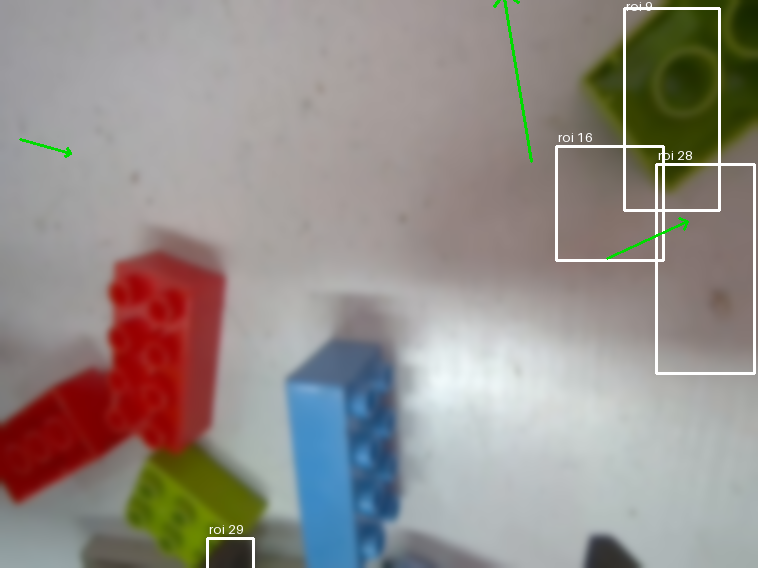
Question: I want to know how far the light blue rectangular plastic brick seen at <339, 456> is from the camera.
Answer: ~0.143 m.

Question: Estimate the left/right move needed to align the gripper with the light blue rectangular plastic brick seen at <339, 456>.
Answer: 0.021 m to the left.

